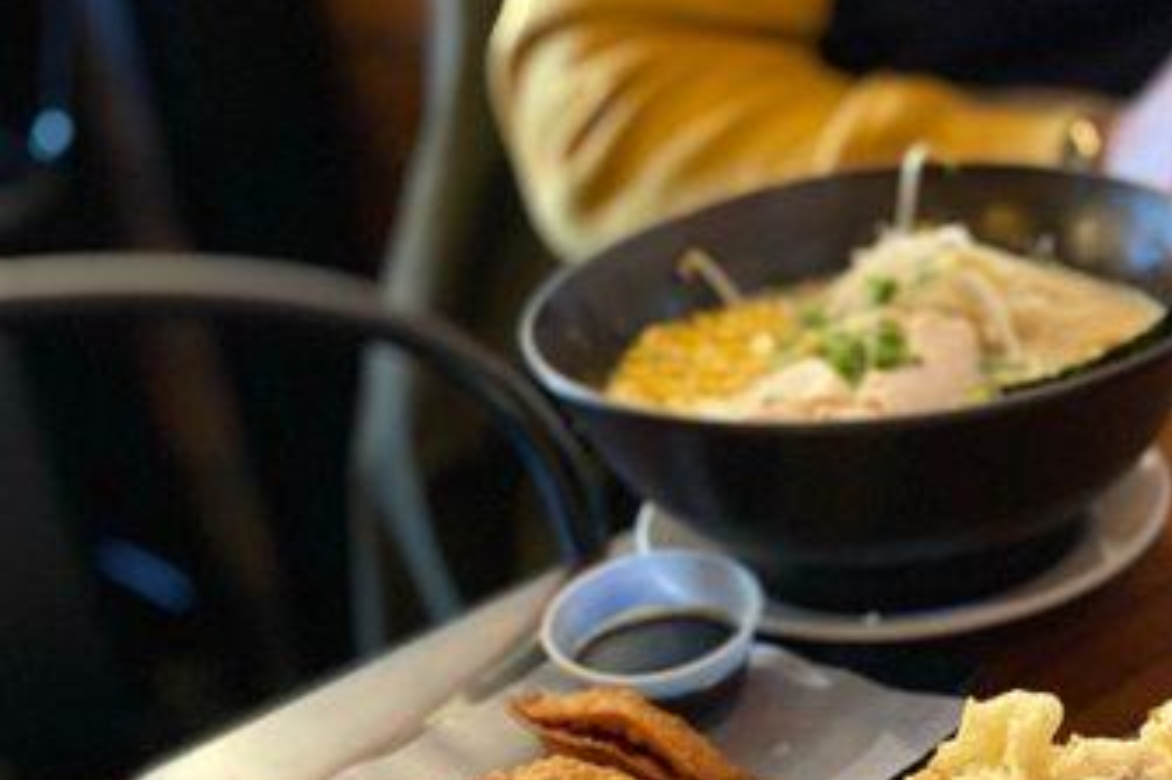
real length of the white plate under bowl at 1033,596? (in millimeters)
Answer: It measures roughly 156mm.
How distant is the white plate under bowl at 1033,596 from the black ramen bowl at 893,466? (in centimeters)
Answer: My estimate is 7.0cm.
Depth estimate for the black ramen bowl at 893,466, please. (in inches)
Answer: I'd estimate 41.5in.
